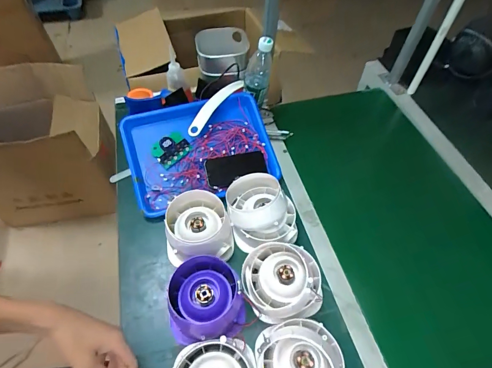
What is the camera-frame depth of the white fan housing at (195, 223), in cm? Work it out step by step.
Opposite edges: (210, 192), (175, 267)
Real span across the line of sight ≈ 17.0 cm
Span in the image = sqrt((210 - 175)^2 + (267 - 192)^2) = 83 px
Focal length ≈ 310 px
Distance = focal length * real span / span in the image = 310 * 17.0 / 83 = 63.5 cm
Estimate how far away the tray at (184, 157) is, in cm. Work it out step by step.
Opposite edges: (130, 174), (266, 131)
Real span across the line of sight ≈ 34.7 cm
Span in the image = sqrt((266 - 130)^2 + (174 - 131)^2) = 143 px
Distance = focal length * real span / span in the image = 310 * 34.7 / 143 = 75.2 cm
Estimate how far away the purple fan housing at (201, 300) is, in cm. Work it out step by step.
Opposite edges: (206, 255), (206, 339)
Real span across the line of sight ≈ 15.0 cm
Span in the image = 339 - 255 = 84 px
Distance = focal length * real span / span in the image = 310 * 15.0 / 84 = 55.4 cm
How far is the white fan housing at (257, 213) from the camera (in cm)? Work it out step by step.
Opposite edges: (253, 173), (268, 242)
Real span across the line of sight ≈ 14.9 cm
Span in the image = sqrt((268 - 253)^2 + (242 - 173)^2) = 71 px
Distance = focal length * real span / span in the image = 310 * 14.9 / 71 = 65.1 cm
